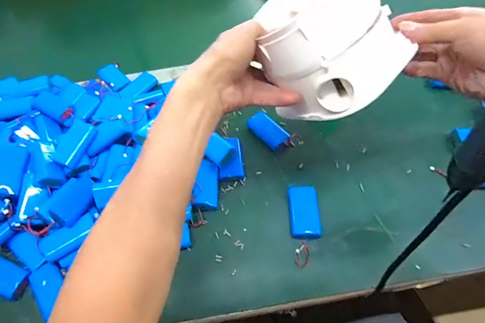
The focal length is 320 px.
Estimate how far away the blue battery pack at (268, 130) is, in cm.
51.5
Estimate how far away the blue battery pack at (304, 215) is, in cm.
44.1
